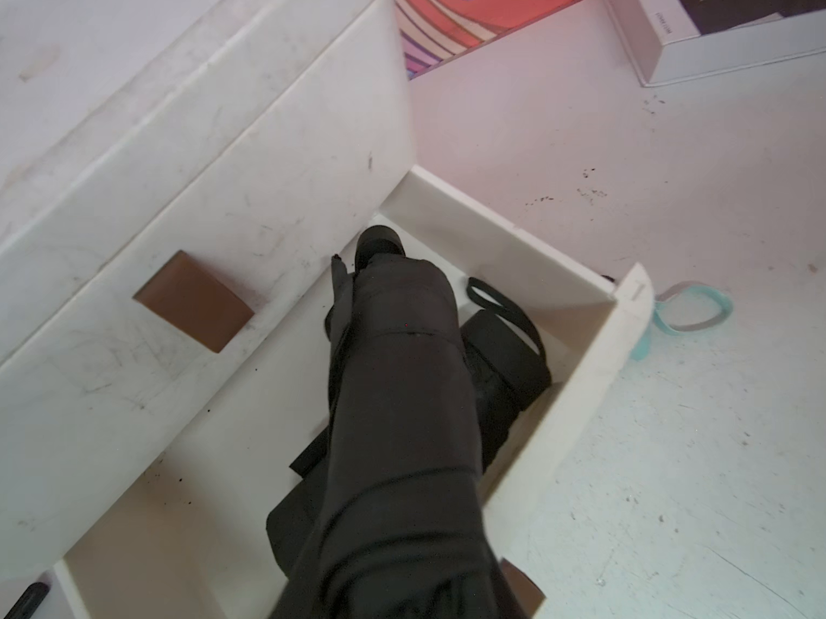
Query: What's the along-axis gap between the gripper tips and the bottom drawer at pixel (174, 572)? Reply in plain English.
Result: Only counting the approach direction, the bottom drawer at pixel (174, 572) is forward of the fingertip plane by 5.1 cm.
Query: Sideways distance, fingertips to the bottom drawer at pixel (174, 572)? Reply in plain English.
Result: The left-right offset of the bottom drawer at pixel (174, 572) with respect to the end effector is 11.6 cm left.
